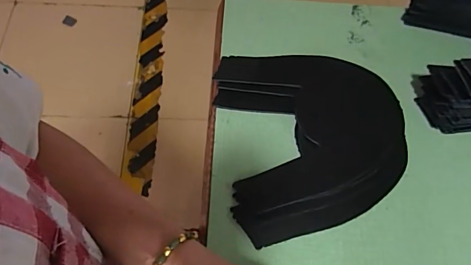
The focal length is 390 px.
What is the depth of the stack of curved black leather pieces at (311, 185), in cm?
51.5
